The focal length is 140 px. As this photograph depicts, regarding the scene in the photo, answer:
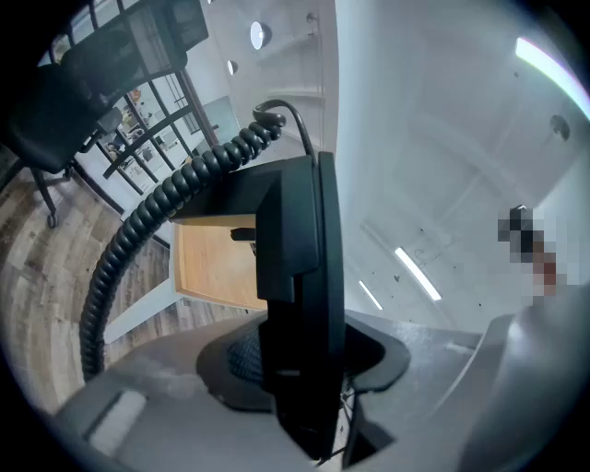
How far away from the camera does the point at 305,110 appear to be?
319.9cm

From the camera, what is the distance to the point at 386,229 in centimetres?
299.7

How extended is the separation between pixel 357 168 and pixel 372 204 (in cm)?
142.7

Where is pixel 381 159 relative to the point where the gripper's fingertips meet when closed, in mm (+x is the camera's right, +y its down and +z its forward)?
(1432, -1413, 1889)

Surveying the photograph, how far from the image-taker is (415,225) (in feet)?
7.522

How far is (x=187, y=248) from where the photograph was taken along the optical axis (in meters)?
0.347

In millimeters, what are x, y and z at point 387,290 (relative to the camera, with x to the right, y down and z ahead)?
(2934, 1731, 3915)

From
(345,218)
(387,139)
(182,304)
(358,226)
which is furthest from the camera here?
(358,226)

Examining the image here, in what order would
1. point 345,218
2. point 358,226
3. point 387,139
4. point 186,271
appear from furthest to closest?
point 358,226 → point 345,218 → point 387,139 → point 186,271

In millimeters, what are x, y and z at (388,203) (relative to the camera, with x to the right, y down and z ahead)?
(1952, -743, 2634)

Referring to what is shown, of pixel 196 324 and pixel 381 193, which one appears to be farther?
pixel 381 193

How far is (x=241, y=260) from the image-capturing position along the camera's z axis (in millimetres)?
864

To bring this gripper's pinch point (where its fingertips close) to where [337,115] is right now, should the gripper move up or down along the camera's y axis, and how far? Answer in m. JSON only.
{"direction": "up", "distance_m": 1.303}

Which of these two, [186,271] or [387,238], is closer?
[186,271]

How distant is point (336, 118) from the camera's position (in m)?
1.155

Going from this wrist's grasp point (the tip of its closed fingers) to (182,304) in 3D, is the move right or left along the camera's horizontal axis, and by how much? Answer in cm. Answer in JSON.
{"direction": "left", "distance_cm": 101.6}

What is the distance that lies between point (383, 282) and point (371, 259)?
893 mm

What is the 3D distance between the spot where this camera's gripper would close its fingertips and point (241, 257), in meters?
0.889

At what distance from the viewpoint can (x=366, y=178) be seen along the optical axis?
2.245 m

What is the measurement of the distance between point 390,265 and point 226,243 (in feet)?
13.247

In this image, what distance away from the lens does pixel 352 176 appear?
6.627 ft

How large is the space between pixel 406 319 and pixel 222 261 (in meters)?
5.593

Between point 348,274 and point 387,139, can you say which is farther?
point 348,274

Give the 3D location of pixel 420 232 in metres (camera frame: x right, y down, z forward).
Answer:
(2.457, -0.101, 2.242)

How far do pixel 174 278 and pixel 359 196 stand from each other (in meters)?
2.993

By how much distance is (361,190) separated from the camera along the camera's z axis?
2.474 meters

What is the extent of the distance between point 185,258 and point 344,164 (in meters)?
2.003
